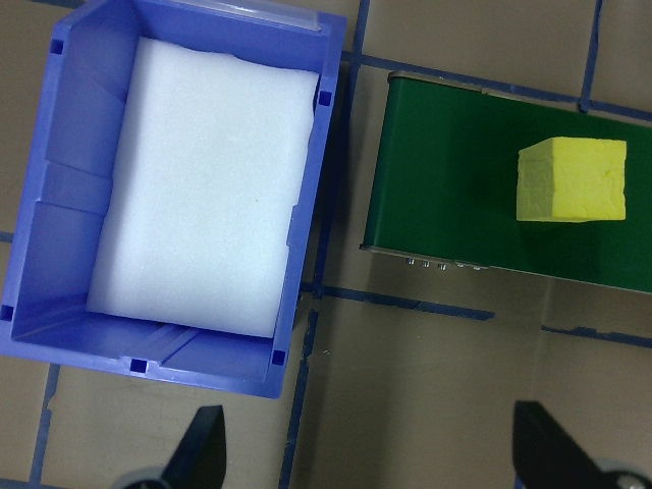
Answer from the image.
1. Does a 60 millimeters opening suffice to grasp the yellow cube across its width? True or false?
False.
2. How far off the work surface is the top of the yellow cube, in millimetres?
147 millimeters.
